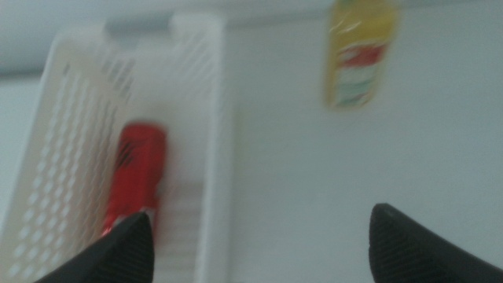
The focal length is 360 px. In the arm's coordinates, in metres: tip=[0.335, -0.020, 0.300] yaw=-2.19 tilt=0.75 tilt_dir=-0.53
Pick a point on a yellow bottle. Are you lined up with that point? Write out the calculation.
Yellow bottle: at (364, 18)
Spot straight below the gripper: (283, 269)
Gap right in the image ≈ 0.086 m
Gap up in the image ≈ 0.196 m
Image right, in the arm's axes = (cos(yaw), sin(yaw)) = (cos(-2.19), sin(-2.19)) = (-0.580, -0.814)
Image up, in the arm's axes = (-sin(yaw), cos(yaw)) = (0.814, -0.580)
Move = gap right × image right + gap up × image up = 0.086 × (-0.580, -0.814) + 0.196 × (0.814, -0.580) = (0.110, -0.184) m
Target = tip + move = (0.335, -0.020) + (0.110, -0.184) = (0.445, -0.204) m
Length of the move = √(0.110² + (-0.184)²) = 0.214 m
Lined up (within 0.02 m)? 0.214 ≥ 0.02, so no
